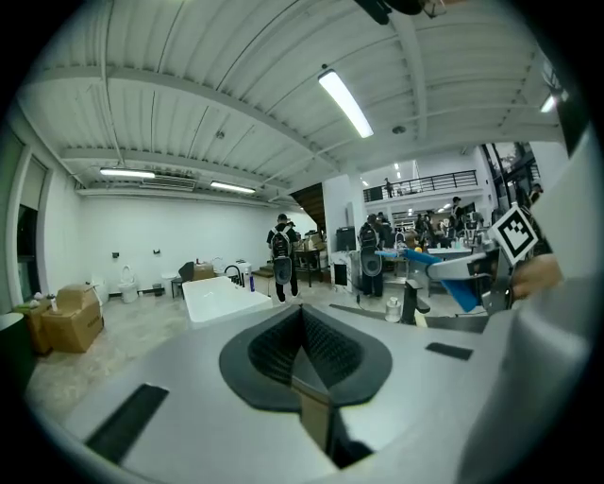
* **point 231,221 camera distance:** 170.0 in
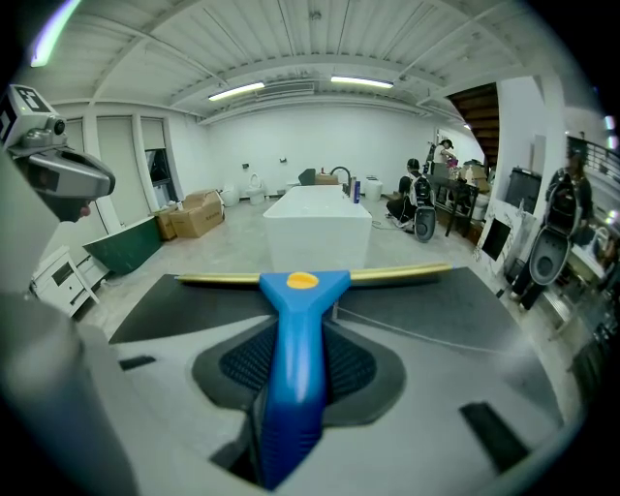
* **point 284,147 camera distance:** 133.7 in
